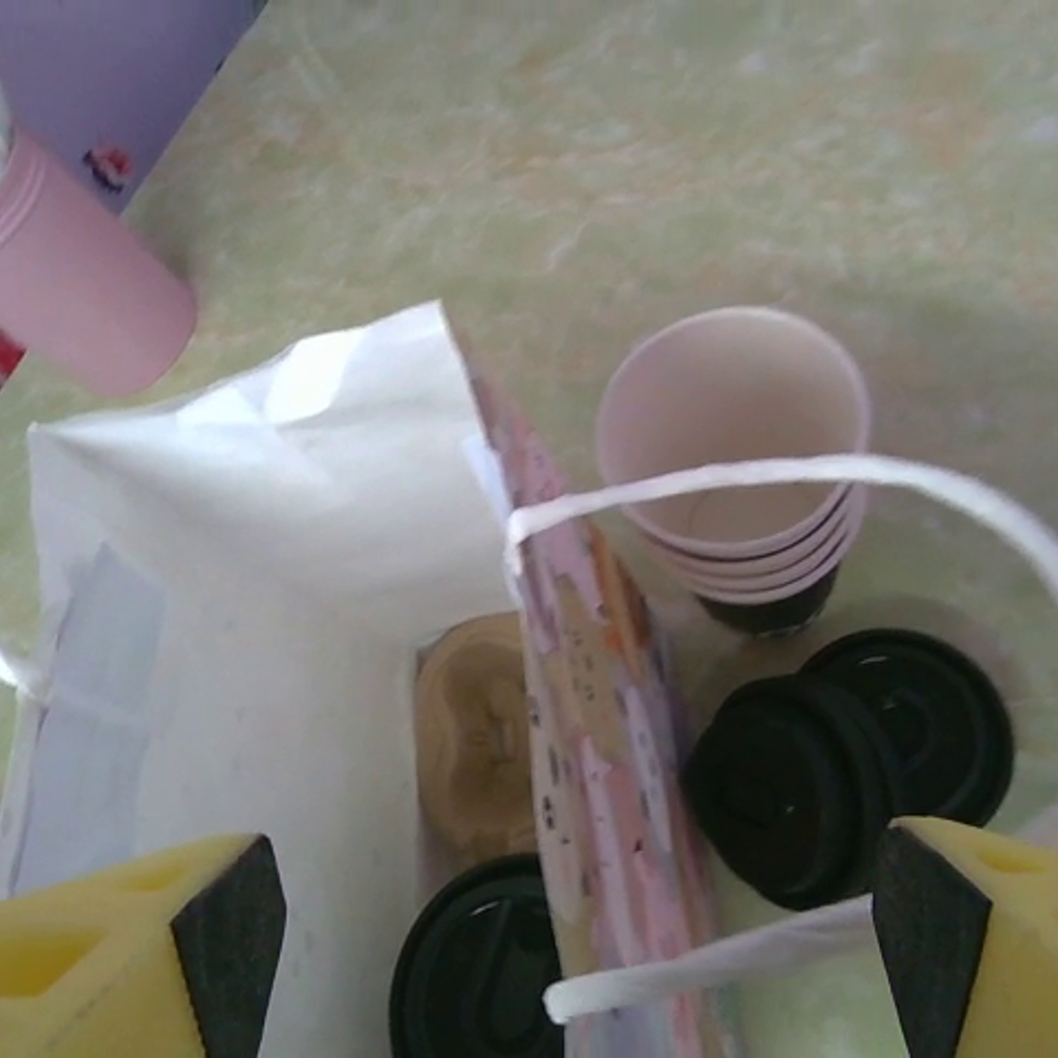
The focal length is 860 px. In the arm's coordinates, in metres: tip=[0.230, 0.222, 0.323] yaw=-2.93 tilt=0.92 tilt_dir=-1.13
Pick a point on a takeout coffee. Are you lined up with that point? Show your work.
Takeout coffee: at (479, 964)
Where the gripper would land if lowered vertically: (790, 918)
Offset right in the image ≈ -0.087 m
Offset up in the image ≈ -0.013 m
Image right, in the arm's axes = (cos(yaw), sin(yaw)) = (cos(-2.93), sin(-2.93)) = (-0.978, -0.210)
Image up, in the arm's axes = (-sin(yaw), cos(yaw)) = (0.210, -0.978)
Move = offset right · image right + offset up · image up = -0.087 · (-0.978, -0.210) + (-0.013) · (0.210, -0.978) = (0.082, 0.031) m
New position = tip + move = (0.230, 0.222) + (0.082, 0.031) = (0.312, 0.253) m
Distance to move = √(0.082² + 0.031²) = 0.088 m
Lined up (within 0.02 m)? 0.088 ≥ 0.02, so no
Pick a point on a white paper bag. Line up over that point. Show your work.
White paper bag: at (292, 574)
Where the gripper would land if lowered vertically: (790, 918)
Offset right in the image ≈ -0.146 m
Offset up in the image ≈ 0.112 m
Image right, in the arm's axes = (cos(yaw), sin(yaw)) = (cos(-2.93), sin(-2.93)) = (-0.978, -0.210)
Image up, in the arm's axes = (-sin(yaw), cos(yaw)) = (0.210, -0.978)
Move = offset right · image right + offset up · image up = -0.146 · (-0.978, -0.210) + 0.112 · (0.210, -0.978) = (0.166, -0.079) m
New position = tip + move = (0.230, 0.222) + (0.166, -0.079) = (0.396, 0.143) m
Distance to move = √(0.166² + (-0.079)²) = 0.184 m
Lined up before the move (within 0.02 m)? 0.184 ≥ 0.02, so no
